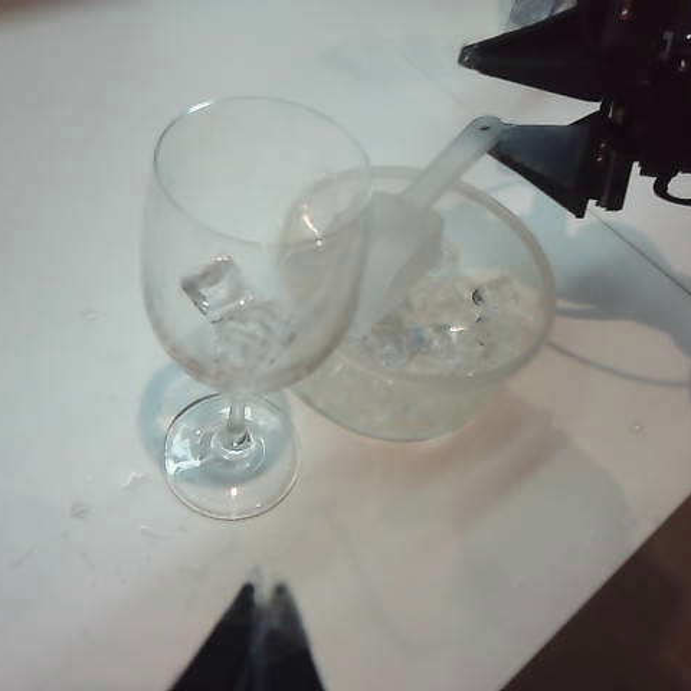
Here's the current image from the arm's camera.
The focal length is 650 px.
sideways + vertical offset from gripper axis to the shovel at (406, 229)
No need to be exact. You'd move 0.05 meters right and 0.05 meters down.
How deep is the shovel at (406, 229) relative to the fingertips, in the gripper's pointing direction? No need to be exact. 0.31 meters or so.
